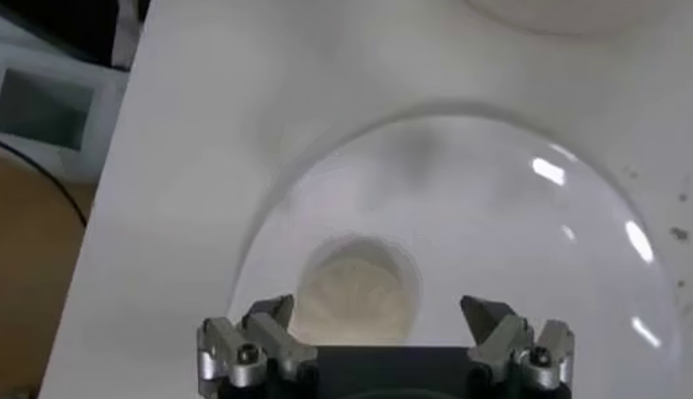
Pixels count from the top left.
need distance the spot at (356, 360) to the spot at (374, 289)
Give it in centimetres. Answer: 16.3cm
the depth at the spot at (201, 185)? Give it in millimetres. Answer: 330mm
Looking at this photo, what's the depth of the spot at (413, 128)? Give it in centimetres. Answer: 32.4cm
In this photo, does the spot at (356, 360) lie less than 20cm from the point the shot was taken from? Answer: Yep
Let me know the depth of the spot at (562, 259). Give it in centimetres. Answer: 33.1cm
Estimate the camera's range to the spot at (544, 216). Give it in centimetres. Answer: 33.3cm
